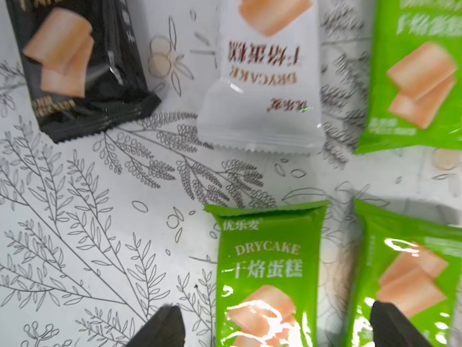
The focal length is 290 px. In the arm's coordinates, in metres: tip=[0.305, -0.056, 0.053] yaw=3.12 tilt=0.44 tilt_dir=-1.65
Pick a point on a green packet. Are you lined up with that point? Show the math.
Green packet: pixel (412, 272)
Spot straight below the gripper: (269, 272)
Offset right in the picture: about 0.063 m
Offset up in the picture: about -0.001 m
Picture right, in the arm's axes = (cos(yaw), sin(yaw)) = (cos(3.12), sin(3.12)) = (-1.000, 0.022)
Picture up, in the arm's axes = (-sin(yaw), cos(yaw)) = (-0.022, -1.000)
Move = offset right * picture right + offset up * picture up = 0.063 * (-1.000, 0.022) + (-0.001) * (-0.022, -1.000) = (-0.063, 0.002) m
Target = tip + move = (0.305, -0.056) + (-0.063, 0.002) = (0.242, -0.054) m
Length of the move = sqrt((-0.063)^2 + 0.002^2) = 0.063 m
Lined up (within 0.02 m)? 0.063 >= 0.02, so no
